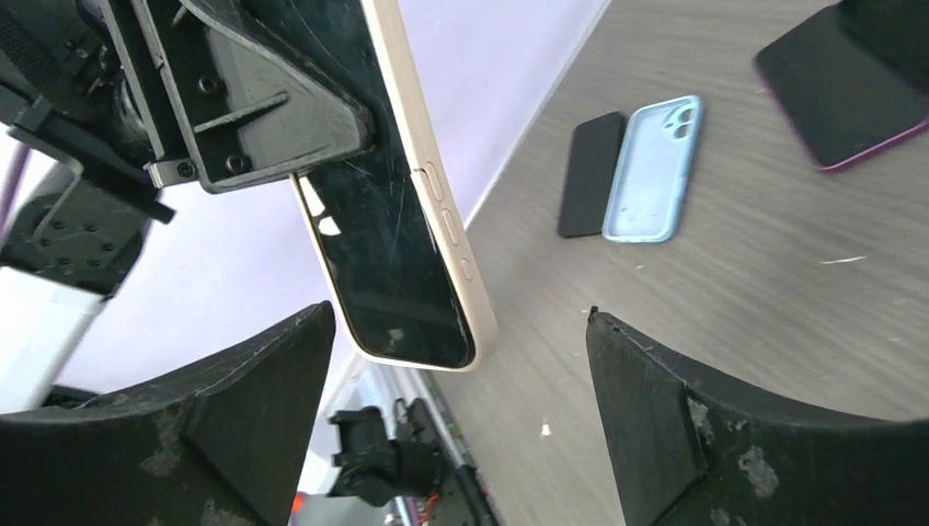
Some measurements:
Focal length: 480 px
From the end effector fingertips to the cream phone case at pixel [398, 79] it is 7 cm.
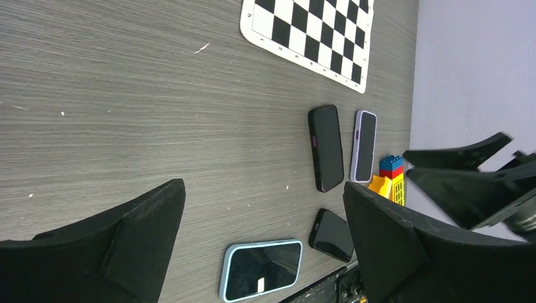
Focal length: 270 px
From the end effector fingertips to the black phone at pixel [330, 238] it is 41 cm.
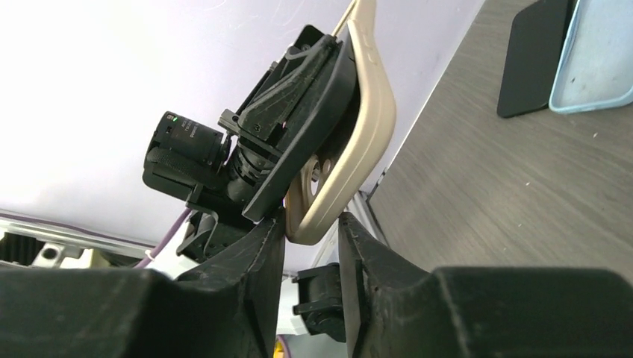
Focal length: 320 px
From the end effector fingertips to the beige case at pixel [313, 210] it is 3 cm.
